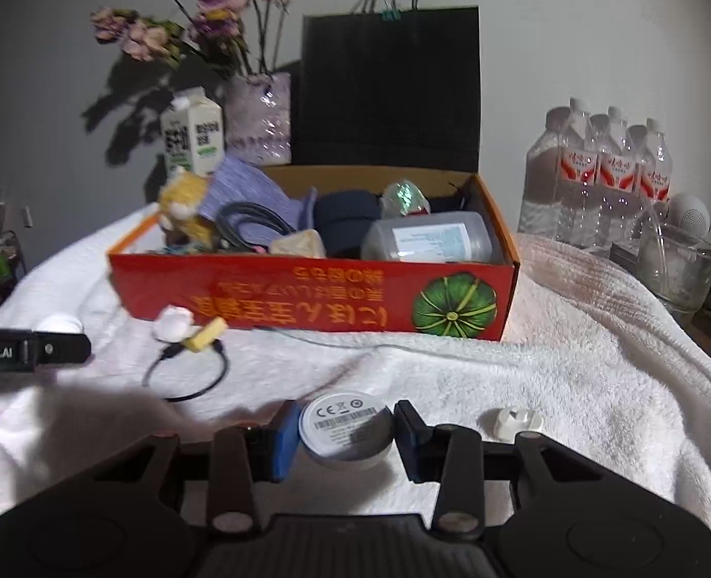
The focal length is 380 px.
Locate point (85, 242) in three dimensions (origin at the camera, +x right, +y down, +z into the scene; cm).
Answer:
(-30.7, -6.0, 36.0)

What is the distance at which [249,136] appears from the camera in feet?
1.698

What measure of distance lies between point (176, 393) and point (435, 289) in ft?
0.599

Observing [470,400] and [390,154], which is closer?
[470,400]

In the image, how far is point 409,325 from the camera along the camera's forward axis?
0.260 meters

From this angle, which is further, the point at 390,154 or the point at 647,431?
the point at 390,154

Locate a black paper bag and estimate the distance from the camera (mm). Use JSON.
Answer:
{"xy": [390, 86], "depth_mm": 444}

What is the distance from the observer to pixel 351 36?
0.436 m

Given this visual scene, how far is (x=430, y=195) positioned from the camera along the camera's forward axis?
42.3cm

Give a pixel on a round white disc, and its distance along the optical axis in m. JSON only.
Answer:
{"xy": [344, 430], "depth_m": 0.120}

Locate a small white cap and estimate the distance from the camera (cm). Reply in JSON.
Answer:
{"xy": [510, 420], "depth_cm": 18.8}

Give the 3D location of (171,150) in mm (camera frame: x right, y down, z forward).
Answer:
(-282, -218, 519)

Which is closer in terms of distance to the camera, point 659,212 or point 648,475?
point 648,475

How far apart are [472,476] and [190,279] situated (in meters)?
0.254

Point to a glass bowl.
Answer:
(677, 267)

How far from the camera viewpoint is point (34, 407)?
17.4cm

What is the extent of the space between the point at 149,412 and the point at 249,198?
0.238 metres

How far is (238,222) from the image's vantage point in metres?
0.343

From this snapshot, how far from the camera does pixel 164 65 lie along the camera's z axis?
25.43 inches

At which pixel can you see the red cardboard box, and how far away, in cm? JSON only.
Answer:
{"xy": [321, 298], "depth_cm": 26.0}

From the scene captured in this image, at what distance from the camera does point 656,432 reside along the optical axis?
0.164m

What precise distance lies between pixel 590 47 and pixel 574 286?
383 millimetres
